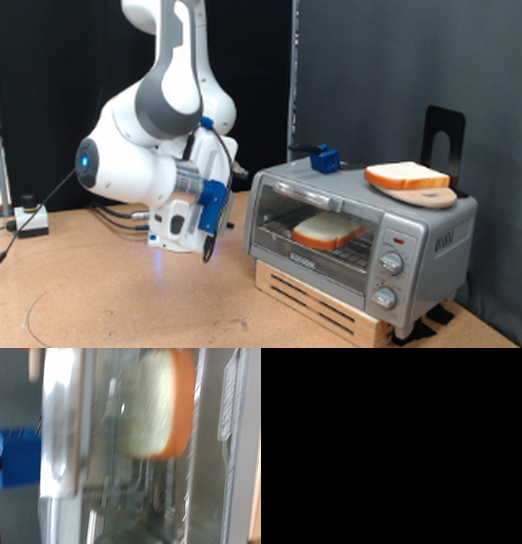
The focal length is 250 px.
Question: Which is further into the scene, the toast at pixel [154, 405] or point [10, 422]? Tell me briefly.
Answer: Point [10, 422] is deeper.

Question: Which is further into the scene, point [14, 518] or point [236, 534]? Tell me briefly.
Answer: Point [14, 518] is deeper.

Question: Which is further into the scene, point [60, 511] or point [158, 434]? Tell me briefly.
Answer: Point [158, 434] is deeper.

Question: Which is further into the scene, point [6, 386] or point [145, 387]? Tell me briefly.
Answer: Point [6, 386] is deeper.

Question: Give the 3D distance separating point [6, 386] and the toast at pixel [154, 405]. Tell me briefly.
Answer: ~39.7cm

